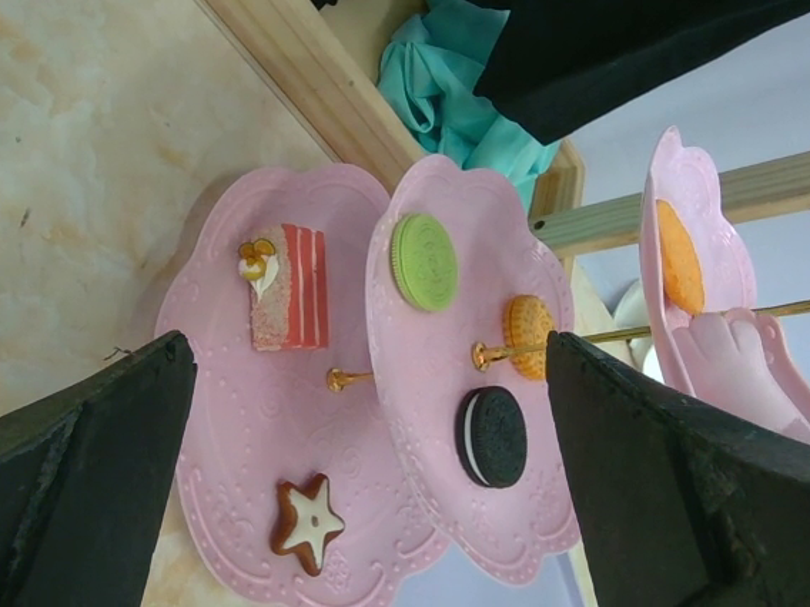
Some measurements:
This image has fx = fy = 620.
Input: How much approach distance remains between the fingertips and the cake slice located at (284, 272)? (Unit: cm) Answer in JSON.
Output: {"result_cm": 12.0}
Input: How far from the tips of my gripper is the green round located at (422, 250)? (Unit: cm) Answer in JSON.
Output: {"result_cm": 13.3}
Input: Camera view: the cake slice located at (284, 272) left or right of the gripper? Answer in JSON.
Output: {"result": "left"}
